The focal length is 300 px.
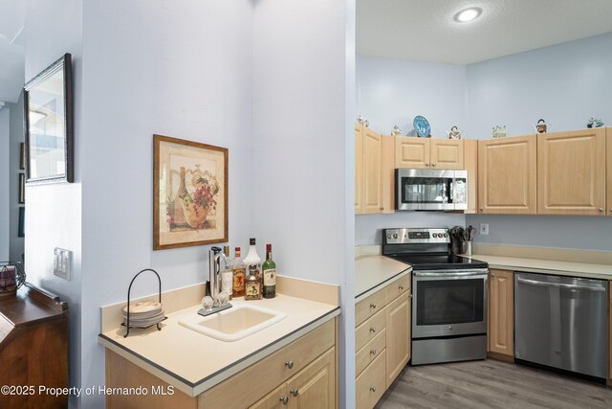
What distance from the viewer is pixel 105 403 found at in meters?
1.27

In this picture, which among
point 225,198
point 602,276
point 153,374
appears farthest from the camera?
point 602,276

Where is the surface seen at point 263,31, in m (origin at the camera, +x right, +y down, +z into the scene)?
(-0.27, -1.10, 1.93)

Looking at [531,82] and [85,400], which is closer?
[85,400]

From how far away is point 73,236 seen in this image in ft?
4.22

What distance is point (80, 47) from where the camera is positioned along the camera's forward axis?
1247 mm

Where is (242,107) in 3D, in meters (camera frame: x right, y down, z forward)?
(-0.40, -0.60, 1.89)

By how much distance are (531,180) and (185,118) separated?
3.04 metres

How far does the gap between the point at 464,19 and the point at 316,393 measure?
9.93 ft

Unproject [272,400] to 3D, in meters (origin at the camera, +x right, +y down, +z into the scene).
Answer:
(-0.13, 0.75, 1.16)

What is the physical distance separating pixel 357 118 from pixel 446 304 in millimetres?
1907

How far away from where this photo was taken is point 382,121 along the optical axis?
3.29 m

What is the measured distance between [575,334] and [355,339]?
200 centimetres

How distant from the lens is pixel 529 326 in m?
2.61

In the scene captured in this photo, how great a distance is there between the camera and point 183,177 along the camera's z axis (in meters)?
1.58

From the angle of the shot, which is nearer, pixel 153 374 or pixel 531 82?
pixel 153 374

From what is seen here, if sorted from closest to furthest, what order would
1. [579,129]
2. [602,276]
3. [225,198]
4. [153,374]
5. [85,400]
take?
[153,374], [85,400], [225,198], [602,276], [579,129]

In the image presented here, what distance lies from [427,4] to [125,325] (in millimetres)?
2947

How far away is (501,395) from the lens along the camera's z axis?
227 centimetres

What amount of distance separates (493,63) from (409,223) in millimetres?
1958

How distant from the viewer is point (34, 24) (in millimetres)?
1596

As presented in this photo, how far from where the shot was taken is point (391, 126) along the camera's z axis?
3309mm
